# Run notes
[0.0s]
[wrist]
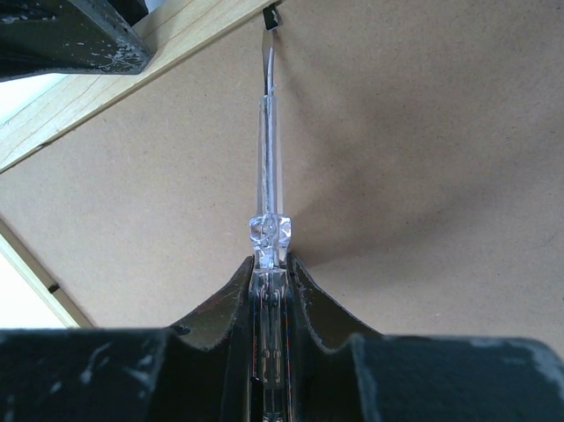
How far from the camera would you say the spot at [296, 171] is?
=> The distance between the lens and the spot at [296, 171] is 5.1in.
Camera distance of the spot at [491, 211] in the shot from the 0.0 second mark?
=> The camera depth at the spot at [491, 211] in the shot from the 0.0 second mark is 4.5in.
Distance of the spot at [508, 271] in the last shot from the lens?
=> The photo places the spot at [508, 271] in the last shot at a depth of 4.9in.
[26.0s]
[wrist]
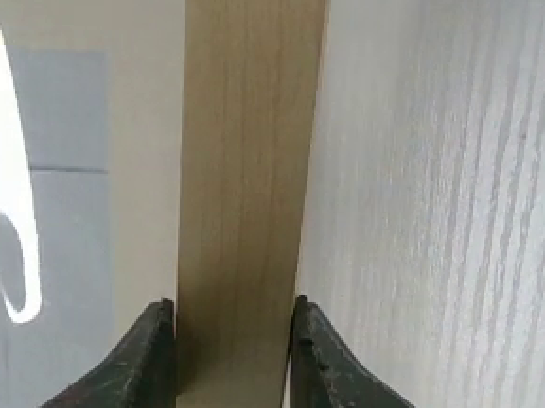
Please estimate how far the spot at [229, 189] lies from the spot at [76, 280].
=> The estimated distance from the spot at [76, 280] to the spot at [229, 189] is 3.8in.
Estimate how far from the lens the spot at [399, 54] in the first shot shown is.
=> The camera is separated from the spot at [399, 54] in the first shot shown by 4.0in.
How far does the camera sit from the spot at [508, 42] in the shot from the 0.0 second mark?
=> As far as I can tell, the spot at [508, 42] in the shot from the 0.0 second mark is 3.6in from the camera.
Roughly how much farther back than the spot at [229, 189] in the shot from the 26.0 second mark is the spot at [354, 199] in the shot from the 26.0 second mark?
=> With the spot at [229, 189] in the shot from the 26.0 second mark set to zero depth, the spot at [354, 199] in the shot from the 26.0 second mark sits at 2.6in.
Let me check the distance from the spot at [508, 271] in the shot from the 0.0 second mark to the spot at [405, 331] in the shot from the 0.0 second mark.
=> Going straight from the spot at [508, 271] in the shot from the 0.0 second mark to the spot at [405, 331] in the shot from the 0.0 second mark covers 2.0in.
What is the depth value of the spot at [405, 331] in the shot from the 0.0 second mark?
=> The distance from the camera to the spot at [405, 331] in the shot from the 0.0 second mark comes out to 6.0in.
